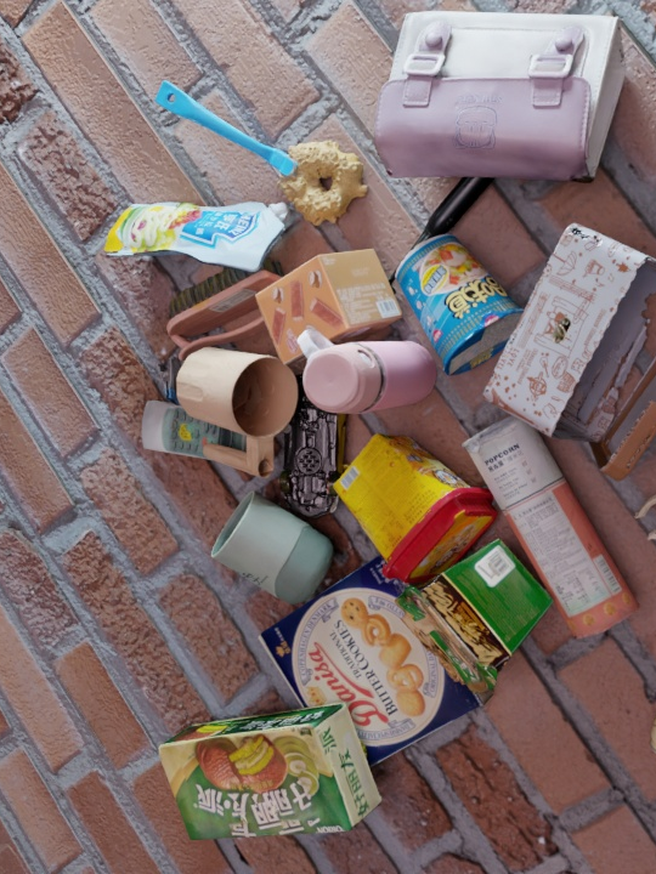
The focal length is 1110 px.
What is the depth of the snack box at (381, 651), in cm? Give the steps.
Edges: (322, 593), (417, 741)
Actual size ≈ 18.3 cm
Apparent size = √((417 − 322)² + (741 − 593)²) = 176 px
Distance from the camera = focal length × actual size / apparent size = 1110 × 18.3 / 176 = 115.4 cm
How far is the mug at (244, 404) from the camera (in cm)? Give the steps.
Edges: (240, 350), (240, 471)
Actual size ≈ 12.4 cm
Apparent size = 471 − 350 = 121 px
Distance from the camera = focal length × actual size / apparent size = 1110 × 12.4 / 121 = 113.8 cm
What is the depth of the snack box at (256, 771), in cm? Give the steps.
Edges: (171, 791), (368, 763)
Actual size ≈ 21.1 cm
Apparent size = √((368 − 171)² + (791 − 763)²) = 199 px
Distance from the camera = focal length × actual size / apparent size = 1110 × 21.1 / 199 = 117.7 cm
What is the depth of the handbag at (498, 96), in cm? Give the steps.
Edges: (380, 95), (620, 95)
Actual size ≈ 21.7 cm
Apparent size = 620 − 380 = 240 px
Distance from the camera = focal length × actual size / apparent size = 1110 × 21.7 / 240 = 100.4 cm
